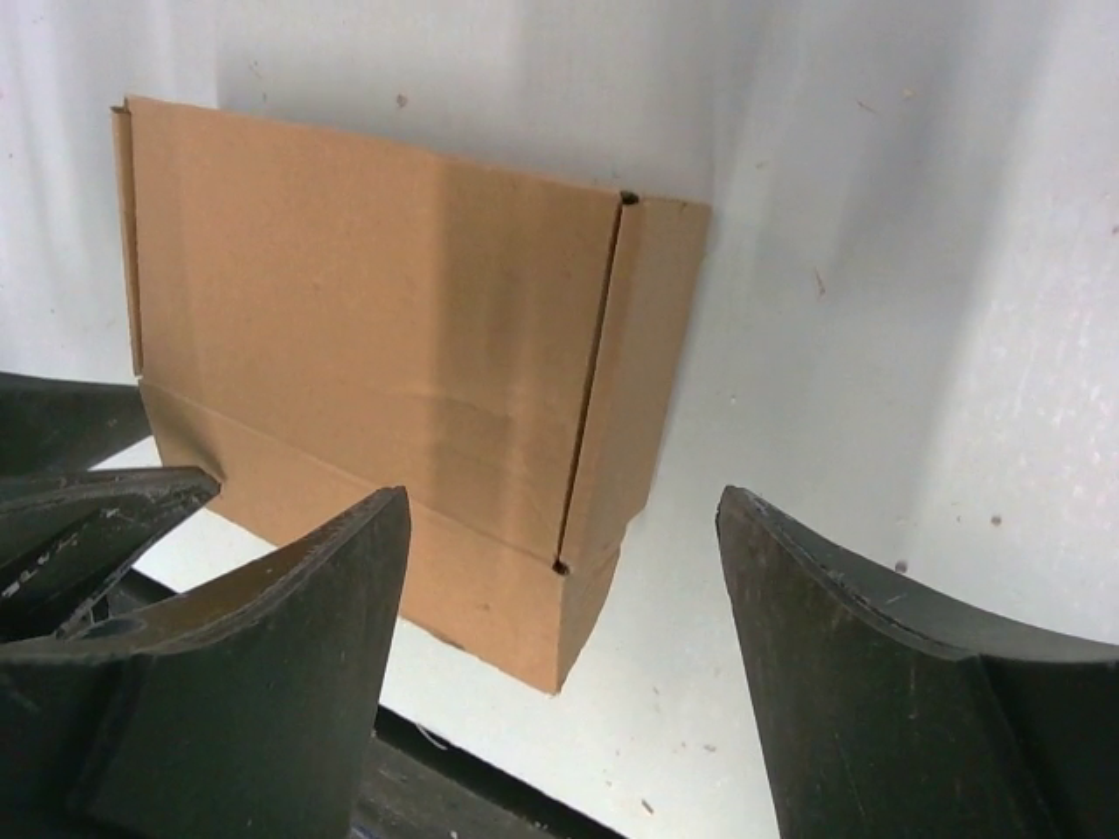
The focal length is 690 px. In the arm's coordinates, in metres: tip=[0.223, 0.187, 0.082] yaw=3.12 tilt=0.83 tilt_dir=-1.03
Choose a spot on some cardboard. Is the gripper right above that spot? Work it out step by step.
Cardboard: at (362, 313)
Spot straight below the gripper: (621, 460)
Offset right in the image ≈ -0.073 m
Offset up in the image ≈ 0.035 m
Image right, in the arm's axes = (cos(yaw), sin(yaw)) = (cos(3.12), sin(3.12)) = (-1.000, 0.022)
Image up, in the arm's axes = (-sin(yaw), cos(yaw)) = (-0.022, -1.000)
Move = offset right · image right + offset up · image up = -0.073 · (-1.000, 0.022) + 0.035 · (-0.022, -1.000) = (0.072, -0.037) m
Target = tip + move = (0.223, 0.187) + (0.072, -0.037) = (0.295, 0.150) m
Distance to move = √(0.072² + (-0.037)²) = 0.081 m
Lined up (within 0.02 m)? 0.081 ≥ 0.02, so no
